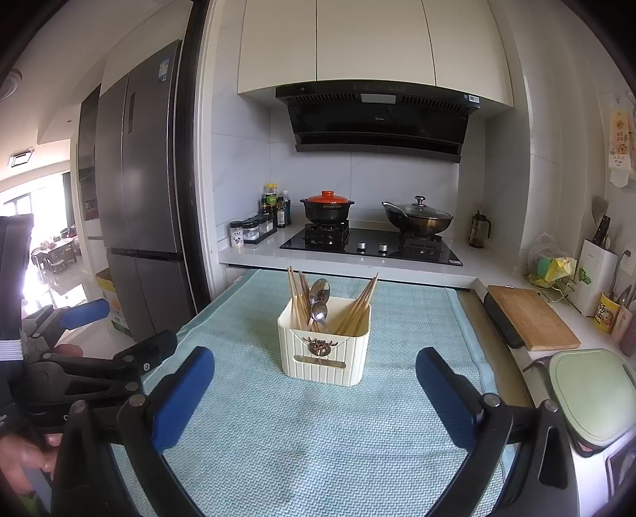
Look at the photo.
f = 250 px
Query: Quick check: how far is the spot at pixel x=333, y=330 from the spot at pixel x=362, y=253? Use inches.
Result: approximately 19.3 in
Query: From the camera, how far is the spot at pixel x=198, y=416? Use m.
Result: approximately 0.346 m
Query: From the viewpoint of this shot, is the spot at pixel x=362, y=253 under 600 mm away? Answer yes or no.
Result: no
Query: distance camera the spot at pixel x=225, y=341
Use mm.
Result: approximately 544 mm
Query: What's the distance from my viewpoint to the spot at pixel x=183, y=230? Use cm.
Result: approximately 90.6 cm
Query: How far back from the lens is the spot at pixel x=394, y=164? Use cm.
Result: approximately 117.3 cm
